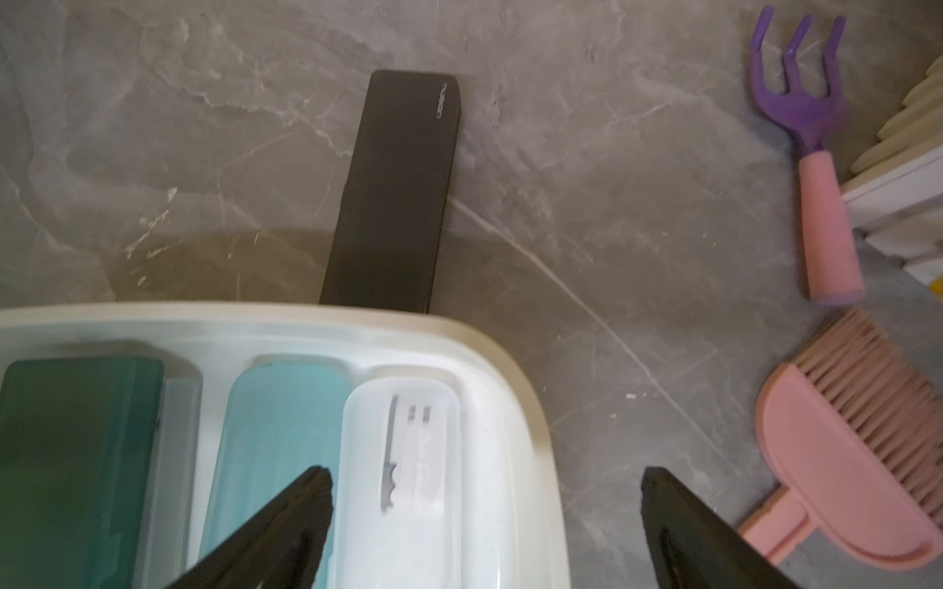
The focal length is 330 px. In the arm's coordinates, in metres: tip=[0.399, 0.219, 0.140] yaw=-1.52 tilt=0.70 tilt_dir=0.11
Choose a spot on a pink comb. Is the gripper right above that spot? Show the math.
Pink comb: pixel (849, 412)
Spot straight below the gripper: (485, 426)
Offset right in the image ≈ 0.236 m
Offset up in the image ≈ 0.012 m
Image right, in the arm's axes = (cos(yaw), sin(yaw)) = (cos(-1.52), sin(-1.52)) = (0.051, -0.999)
Image up, in the arm's axes = (-sin(yaw), cos(yaw)) = (0.999, 0.051)
Move = offset right * image right + offset up * image up = 0.236 * (0.051, -0.999) + 0.012 * (0.999, 0.051) = (0.024, -0.235) m
Target = tip + move = (0.399, 0.219) + (0.024, -0.235) = (0.423, -0.016) m
Length of the move = sqrt(0.024^2 + (-0.235)^2) = 0.236 m
Lined up (within 0.02 m)? 0.236 >= 0.02, so no
